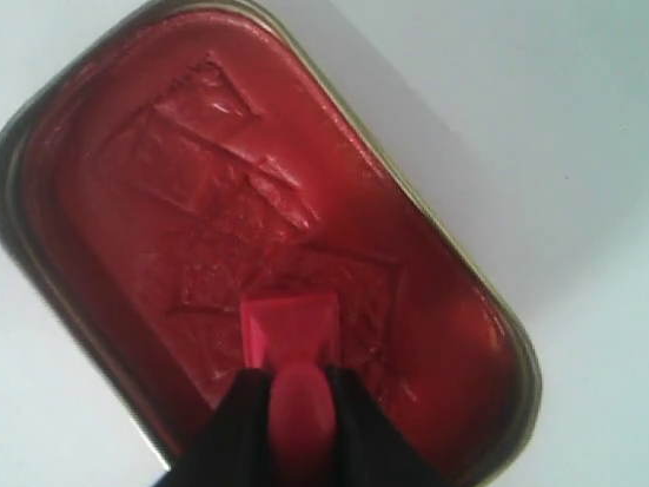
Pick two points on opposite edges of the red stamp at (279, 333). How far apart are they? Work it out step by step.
Real span: about 1.9 cm
Edge pixels: (243, 337), (339, 328)
Span in the image = sqrt((339 - 243)^2 + (337 - 328)^2) = 96 px
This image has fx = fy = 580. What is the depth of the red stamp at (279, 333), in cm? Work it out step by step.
Distance = focal length * real span / span in the image = 580 * 1.9 / 96 = 11.5 cm
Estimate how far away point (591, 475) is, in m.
0.178
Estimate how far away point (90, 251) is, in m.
0.161
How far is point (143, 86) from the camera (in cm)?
15.2
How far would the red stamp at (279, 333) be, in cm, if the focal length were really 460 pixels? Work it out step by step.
Distance = focal length * real span / span in the image = 460 * 1.9 / 96 = 9.1 cm
